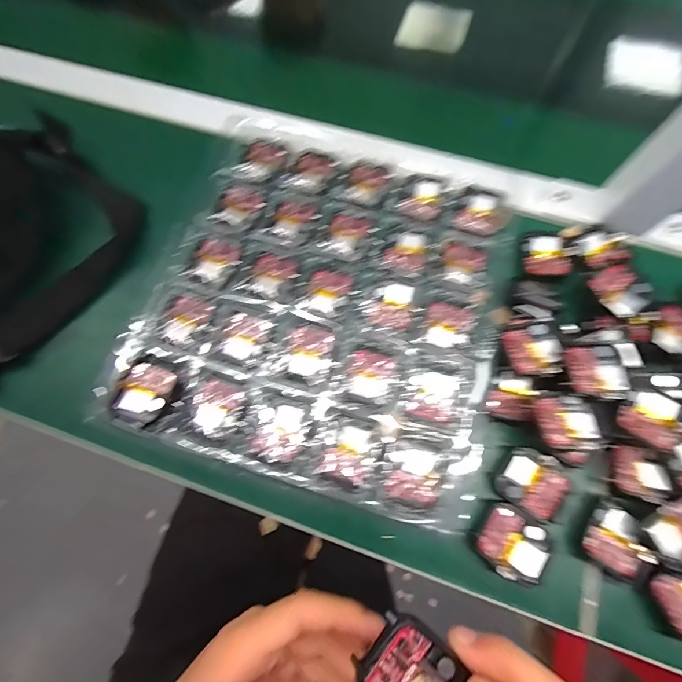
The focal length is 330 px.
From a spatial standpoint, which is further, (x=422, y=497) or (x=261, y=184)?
(x=261, y=184)

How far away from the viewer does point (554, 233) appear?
28.4 centimetres

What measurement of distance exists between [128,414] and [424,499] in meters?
0.21

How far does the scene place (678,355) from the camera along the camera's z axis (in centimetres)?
23.9

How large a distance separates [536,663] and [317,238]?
0.899 ft

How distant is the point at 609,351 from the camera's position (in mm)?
226

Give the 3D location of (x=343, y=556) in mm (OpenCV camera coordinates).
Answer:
(2, 233, 358)

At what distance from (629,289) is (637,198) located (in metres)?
0.07

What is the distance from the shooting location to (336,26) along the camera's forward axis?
3.288 ft

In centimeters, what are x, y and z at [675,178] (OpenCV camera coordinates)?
(23.4, -11.4, 23.2)

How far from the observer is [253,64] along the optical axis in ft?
3.39

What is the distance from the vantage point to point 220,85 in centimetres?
105.1

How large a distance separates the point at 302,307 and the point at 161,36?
1.24 metres

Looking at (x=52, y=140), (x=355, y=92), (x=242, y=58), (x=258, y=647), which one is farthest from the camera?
(x=355, y=92)

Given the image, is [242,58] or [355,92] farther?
[355,92]

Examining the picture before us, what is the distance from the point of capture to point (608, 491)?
22.5 cm

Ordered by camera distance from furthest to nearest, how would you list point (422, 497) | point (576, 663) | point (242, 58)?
point (242, 58)
point (576, 663)
point (422, 497)

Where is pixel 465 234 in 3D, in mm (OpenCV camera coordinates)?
(104, -89, 277)

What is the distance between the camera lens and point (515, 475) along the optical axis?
225 millimetres

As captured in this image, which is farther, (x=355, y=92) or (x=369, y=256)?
(x=355, y=92)

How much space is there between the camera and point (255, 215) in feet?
0.93

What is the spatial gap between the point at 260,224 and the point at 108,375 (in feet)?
0.53

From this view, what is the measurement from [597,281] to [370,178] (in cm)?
19.9
